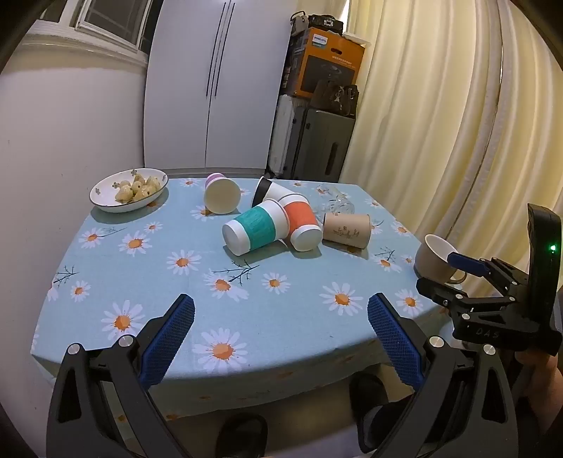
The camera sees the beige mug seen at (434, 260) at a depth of 13.1 in.
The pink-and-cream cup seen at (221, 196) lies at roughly 16.3 in from the camera.
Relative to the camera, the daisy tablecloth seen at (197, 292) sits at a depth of 10.7 in.
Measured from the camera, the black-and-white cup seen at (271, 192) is 16.5 in away.
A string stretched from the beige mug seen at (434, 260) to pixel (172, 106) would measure 66.7 in.
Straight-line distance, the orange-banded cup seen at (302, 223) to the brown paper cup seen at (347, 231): 3.6 in.
